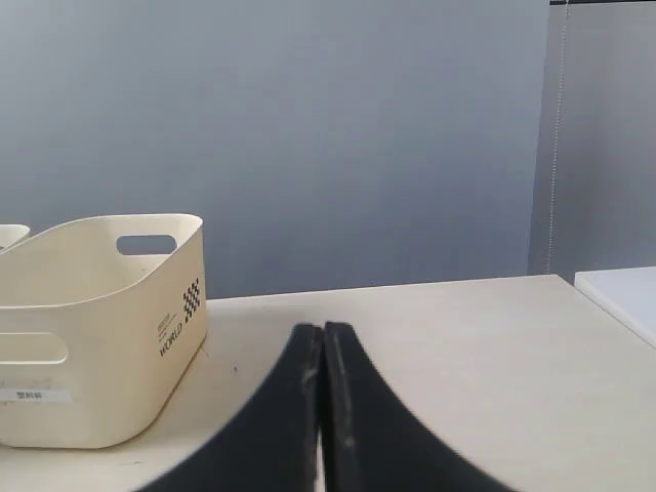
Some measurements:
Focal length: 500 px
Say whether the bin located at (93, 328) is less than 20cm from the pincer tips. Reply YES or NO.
NO.
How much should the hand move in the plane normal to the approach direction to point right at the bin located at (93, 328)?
17.5cm left, 13.8cm down.
